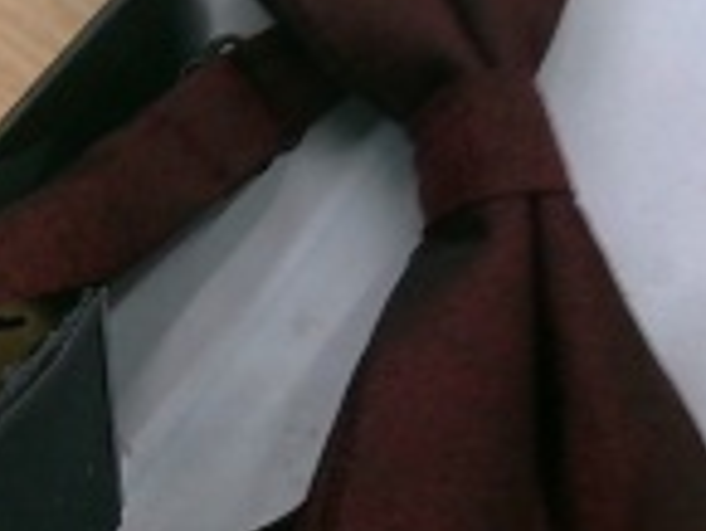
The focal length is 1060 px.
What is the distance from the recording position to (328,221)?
14.3cm

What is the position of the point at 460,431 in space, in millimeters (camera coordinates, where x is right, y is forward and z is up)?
(11, 107, -17)

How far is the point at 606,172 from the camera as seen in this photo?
141mm

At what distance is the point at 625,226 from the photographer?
0.139 meters

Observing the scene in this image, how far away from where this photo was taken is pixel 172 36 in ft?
0.445

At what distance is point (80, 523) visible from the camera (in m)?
0.091

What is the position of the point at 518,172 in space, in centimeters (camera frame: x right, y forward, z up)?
(1.9, 12.0, 1.0)

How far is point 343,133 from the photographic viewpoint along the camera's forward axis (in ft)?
0.480

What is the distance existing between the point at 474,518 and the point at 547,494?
13 millimetres

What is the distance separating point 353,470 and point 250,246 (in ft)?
0.157

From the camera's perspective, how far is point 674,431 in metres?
0.119

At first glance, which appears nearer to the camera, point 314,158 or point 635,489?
point 635,489

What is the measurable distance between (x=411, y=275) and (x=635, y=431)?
30 mm

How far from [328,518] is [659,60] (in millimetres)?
81

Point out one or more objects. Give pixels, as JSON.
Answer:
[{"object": "bow tie", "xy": [489, 304]}]

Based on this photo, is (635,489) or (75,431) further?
(635,489)

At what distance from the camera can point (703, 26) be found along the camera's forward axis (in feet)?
0.475
